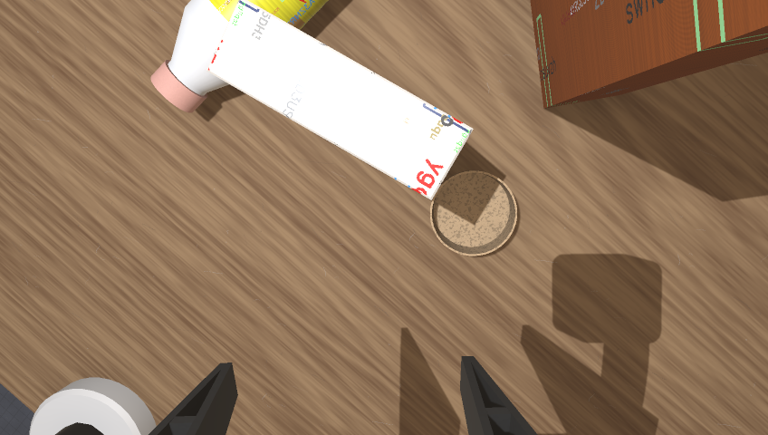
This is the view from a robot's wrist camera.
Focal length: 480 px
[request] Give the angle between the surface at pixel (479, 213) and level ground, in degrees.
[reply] 0
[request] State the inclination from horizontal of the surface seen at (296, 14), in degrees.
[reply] 69
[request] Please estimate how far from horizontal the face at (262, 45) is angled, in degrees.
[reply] 0
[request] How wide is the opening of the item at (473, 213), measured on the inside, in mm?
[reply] 49
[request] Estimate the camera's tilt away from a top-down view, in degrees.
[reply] 11
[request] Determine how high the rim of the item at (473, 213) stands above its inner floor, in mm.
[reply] 18
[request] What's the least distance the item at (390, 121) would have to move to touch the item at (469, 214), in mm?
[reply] 5
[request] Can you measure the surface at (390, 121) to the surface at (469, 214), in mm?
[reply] 137
